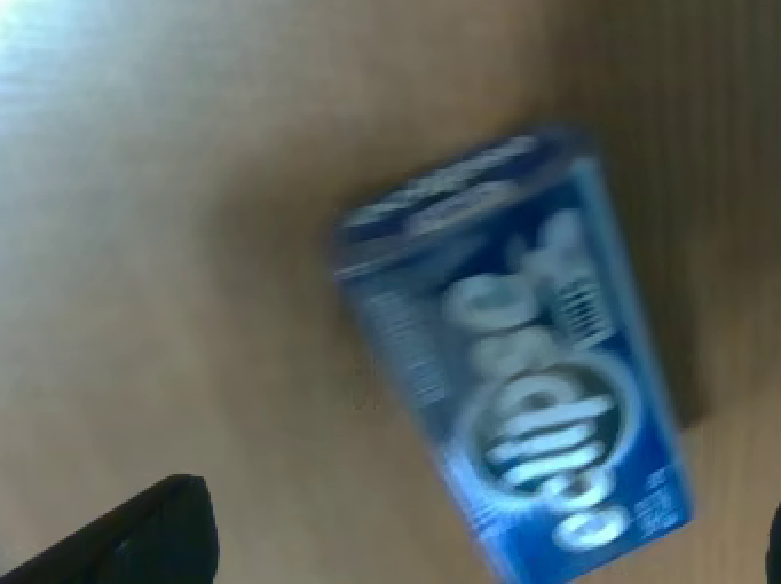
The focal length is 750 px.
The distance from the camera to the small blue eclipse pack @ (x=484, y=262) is 101 millimetres.
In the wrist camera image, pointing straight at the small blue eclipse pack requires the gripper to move up.
